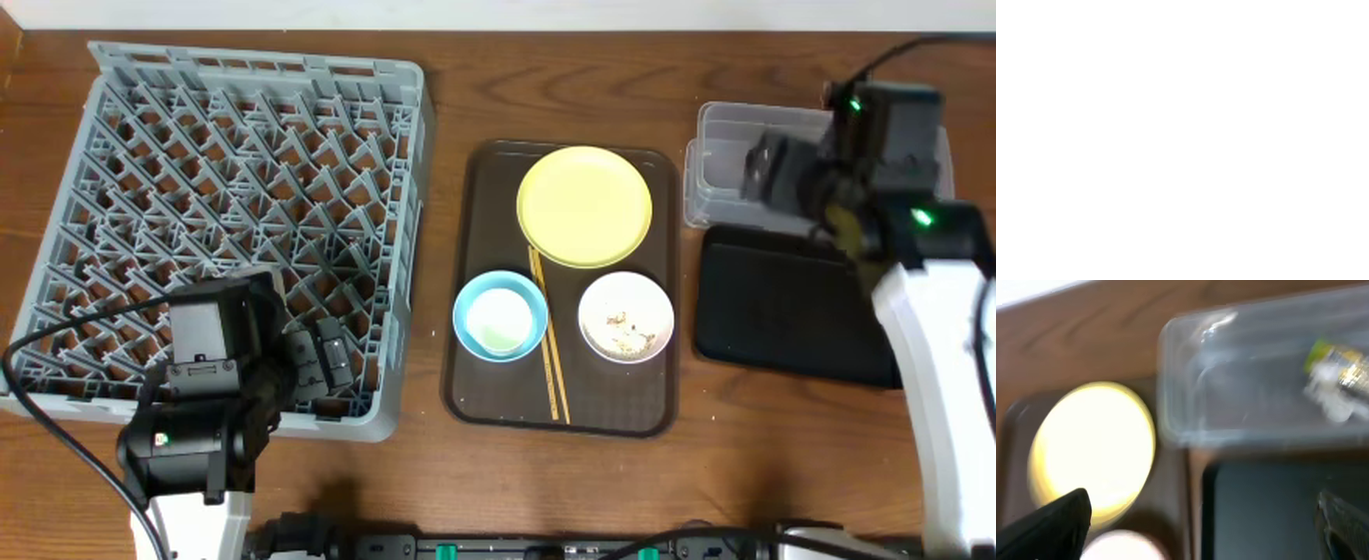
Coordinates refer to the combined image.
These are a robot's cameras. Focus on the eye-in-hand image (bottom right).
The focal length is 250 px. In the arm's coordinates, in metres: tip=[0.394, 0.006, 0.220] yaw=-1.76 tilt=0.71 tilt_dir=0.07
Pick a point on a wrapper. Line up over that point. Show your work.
Wrapper: at (1365, 381)
Spot straight below the gripper: (1238, 493)
Offset right in the picture ≈ 0.142 m
Offset up in the picture ≈ 0.119 m
Picture right, in the arm's axes = (cos(yaw), sin(yaw)) = (cos(-1.76), sin(-1.76)) = (-0.188, -0.982)
Picture up, in the arm's axes = (-sin(yaw), cos(yaw)) = (0.982, -0.188)
Move = offset right * picture right + offset up * picture up = 0.142 * (-0.188, -0.982) + 0.119 * (0.982, -0.188) = (0.090, -0.162) m
New position = tip + move = (0.394, 0.006) + (0.090, -0.162) = (0.484, -0.156) m
Length of the move = sqrt(0.090^2 + (-0.162)^2) = 0.185 m
Lined up to begin with (within 0.02 m)? 0.185 >= 0.02, so no
